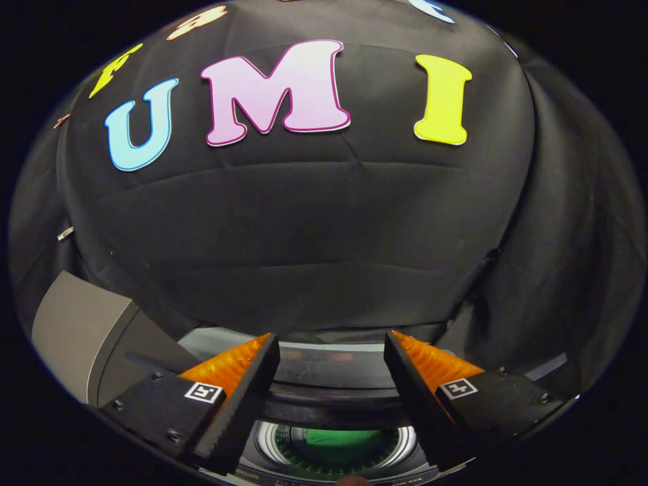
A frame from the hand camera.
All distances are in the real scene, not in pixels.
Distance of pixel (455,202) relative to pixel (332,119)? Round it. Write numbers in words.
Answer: seventeen inches
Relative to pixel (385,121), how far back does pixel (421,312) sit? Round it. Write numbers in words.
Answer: sixteen inches
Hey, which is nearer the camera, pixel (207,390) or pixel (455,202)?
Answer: pixel (207,390)
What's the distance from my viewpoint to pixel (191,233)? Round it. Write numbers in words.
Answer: twenty-five inches
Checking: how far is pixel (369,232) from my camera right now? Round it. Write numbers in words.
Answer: twenty-five inches
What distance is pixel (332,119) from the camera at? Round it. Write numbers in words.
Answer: eighteen inches
